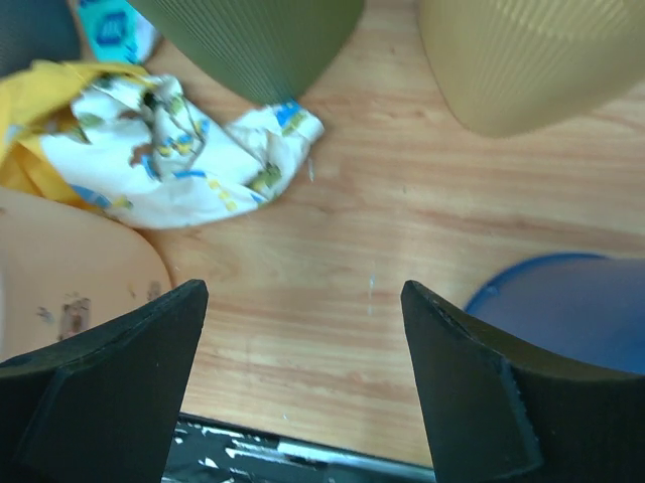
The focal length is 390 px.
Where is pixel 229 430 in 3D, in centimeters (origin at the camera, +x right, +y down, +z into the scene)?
(-10.0, 21.2, 43.1)

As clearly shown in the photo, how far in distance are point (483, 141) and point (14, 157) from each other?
1.610ft

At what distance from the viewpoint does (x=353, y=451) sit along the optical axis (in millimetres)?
407

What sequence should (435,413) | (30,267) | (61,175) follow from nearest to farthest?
1. (435,413)
2. (30,267)
3. (61,175)

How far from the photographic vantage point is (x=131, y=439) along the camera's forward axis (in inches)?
3.68

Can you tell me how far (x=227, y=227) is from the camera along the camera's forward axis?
0.46 meters

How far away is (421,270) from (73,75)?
44.1 centimetres

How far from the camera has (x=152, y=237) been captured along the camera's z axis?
47.0cm

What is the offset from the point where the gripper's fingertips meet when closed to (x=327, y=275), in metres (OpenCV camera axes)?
(0.015, 0.020, 0.282)

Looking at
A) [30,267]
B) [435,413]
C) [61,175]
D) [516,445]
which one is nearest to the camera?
[516,445]

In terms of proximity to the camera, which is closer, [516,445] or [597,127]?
[516,445]

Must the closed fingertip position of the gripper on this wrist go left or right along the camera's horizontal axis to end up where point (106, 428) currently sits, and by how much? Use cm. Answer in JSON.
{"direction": "left", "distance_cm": 3.9}

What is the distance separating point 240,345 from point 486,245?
0.944ft

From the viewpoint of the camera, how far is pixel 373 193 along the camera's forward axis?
1.420ft

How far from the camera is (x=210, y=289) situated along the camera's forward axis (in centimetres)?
45.2

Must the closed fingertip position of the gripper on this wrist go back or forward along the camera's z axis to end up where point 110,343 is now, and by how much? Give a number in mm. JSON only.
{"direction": "back", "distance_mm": 62}

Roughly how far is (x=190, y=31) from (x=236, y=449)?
0.42m

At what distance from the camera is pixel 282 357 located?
0.43 m

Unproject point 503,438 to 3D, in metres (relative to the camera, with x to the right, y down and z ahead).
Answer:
(0.033, 0.036, 0.070)

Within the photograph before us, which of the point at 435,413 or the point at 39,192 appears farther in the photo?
the point at 39,192

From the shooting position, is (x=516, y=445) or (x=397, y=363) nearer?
(x=516, y=445)

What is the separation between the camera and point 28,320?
0.24 m

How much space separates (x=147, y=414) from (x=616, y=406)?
10.1 cm

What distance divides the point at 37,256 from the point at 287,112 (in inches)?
11.00

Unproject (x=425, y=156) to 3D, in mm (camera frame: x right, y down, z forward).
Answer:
(116, -90, 428)

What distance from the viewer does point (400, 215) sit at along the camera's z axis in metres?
0.42

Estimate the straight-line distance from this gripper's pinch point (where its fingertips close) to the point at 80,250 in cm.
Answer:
25.3
